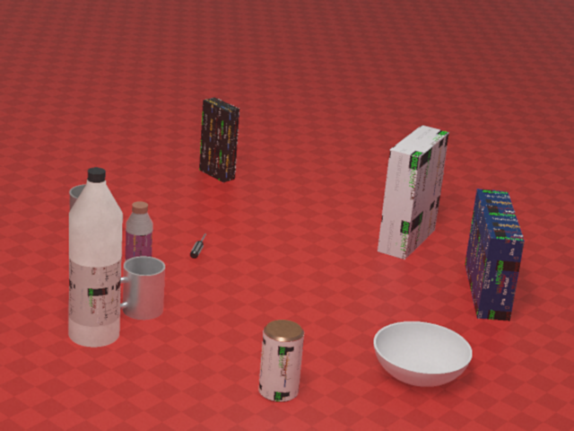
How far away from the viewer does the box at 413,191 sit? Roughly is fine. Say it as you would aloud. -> two hundred forty-two centimetres
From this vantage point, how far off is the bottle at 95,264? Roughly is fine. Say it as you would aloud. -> two hundred two centimetres
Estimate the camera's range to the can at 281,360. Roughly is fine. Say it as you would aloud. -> one hundred ninety-four centimetres
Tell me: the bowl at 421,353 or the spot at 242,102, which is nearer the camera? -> the bowl at 421,353
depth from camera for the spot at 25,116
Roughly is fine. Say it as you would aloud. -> three hundred four centimetres
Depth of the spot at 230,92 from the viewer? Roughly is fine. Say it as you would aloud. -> three hundred thirty-two centimetres
